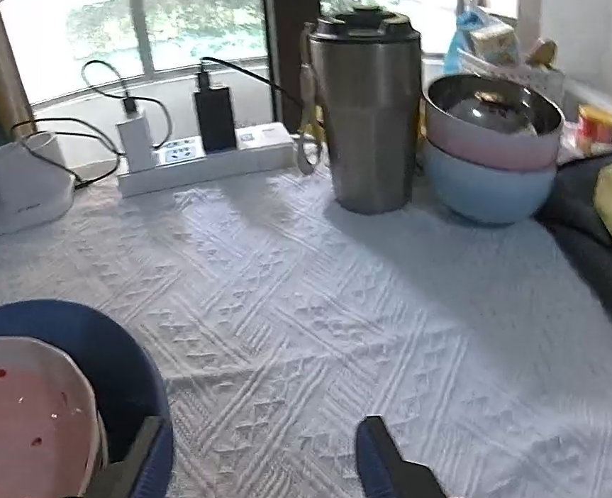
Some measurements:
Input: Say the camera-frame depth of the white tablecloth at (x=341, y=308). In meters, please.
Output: 0.283 meters
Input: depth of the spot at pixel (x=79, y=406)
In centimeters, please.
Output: 14.6 centimeters
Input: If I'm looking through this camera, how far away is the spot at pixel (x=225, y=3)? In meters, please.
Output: 1.714 meters
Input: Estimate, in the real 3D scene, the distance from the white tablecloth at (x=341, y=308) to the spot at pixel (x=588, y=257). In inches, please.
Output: 8.0 inches
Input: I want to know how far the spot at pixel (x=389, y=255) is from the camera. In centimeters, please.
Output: 32.7 centimeters
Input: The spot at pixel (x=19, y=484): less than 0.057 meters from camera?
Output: no
